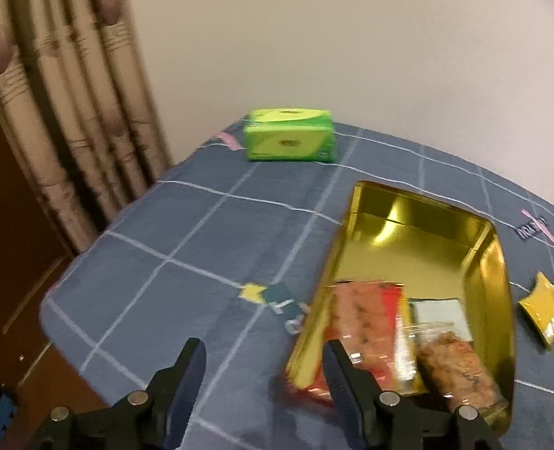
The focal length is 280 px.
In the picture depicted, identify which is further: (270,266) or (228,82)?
(228,82)

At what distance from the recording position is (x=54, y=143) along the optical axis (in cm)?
53.4

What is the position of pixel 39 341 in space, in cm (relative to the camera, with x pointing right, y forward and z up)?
(-85.3, 65.4, -37.4)

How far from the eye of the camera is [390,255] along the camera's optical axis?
278mm

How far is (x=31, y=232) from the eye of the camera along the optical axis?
2.015 ft

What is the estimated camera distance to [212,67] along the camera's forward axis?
0.592 m

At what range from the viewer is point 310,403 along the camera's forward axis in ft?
0.567

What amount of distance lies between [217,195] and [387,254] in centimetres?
22.9

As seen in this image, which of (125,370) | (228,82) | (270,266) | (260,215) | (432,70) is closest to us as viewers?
(125,370)

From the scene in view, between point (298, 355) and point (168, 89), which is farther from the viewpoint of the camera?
point (168, 89)

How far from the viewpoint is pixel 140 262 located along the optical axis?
287mm

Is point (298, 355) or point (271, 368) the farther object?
point (271, 368)

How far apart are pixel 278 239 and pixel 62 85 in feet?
2.161

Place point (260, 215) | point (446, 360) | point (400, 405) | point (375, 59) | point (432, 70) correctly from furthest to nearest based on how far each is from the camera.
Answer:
point (375, 59) > point (432, 70) > point (260, 215) > point (446, 360) > point (400, 405)

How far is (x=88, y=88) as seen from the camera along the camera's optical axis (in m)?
0.549

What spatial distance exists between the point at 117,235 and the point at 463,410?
38.2 cm

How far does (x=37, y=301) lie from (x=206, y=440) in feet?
2.999

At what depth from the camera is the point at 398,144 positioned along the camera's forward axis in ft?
1.577

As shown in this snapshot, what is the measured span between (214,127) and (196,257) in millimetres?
525

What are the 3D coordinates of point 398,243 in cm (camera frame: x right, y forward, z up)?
(13.6, 29.1, -1.7)

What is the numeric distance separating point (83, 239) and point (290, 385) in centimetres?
75.6

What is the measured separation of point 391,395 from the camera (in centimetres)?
6.7

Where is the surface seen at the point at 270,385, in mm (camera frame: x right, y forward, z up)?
(-4, 184, -120)
